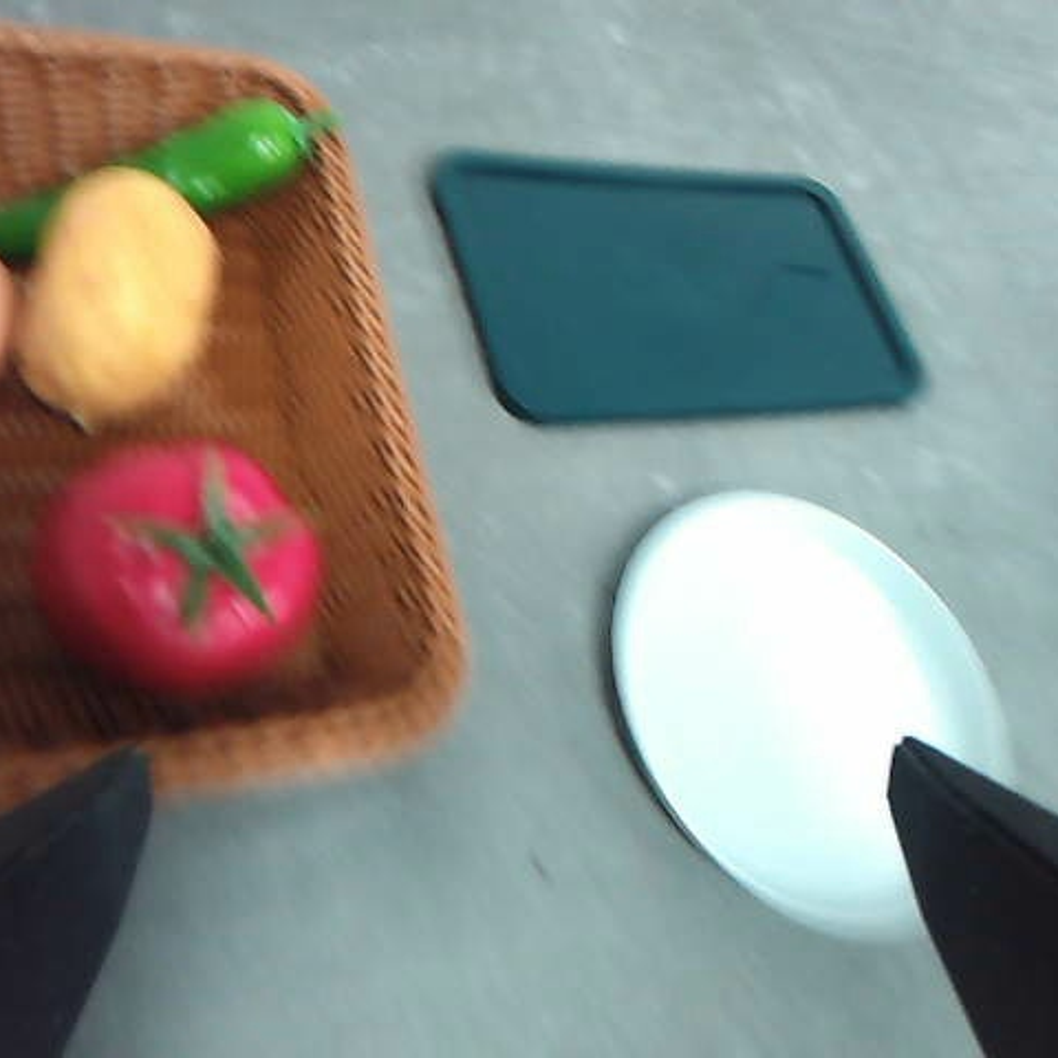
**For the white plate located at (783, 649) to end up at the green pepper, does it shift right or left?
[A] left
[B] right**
A

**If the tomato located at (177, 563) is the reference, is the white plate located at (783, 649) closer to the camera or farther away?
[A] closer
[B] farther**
B

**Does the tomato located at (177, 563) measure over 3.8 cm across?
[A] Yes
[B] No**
A

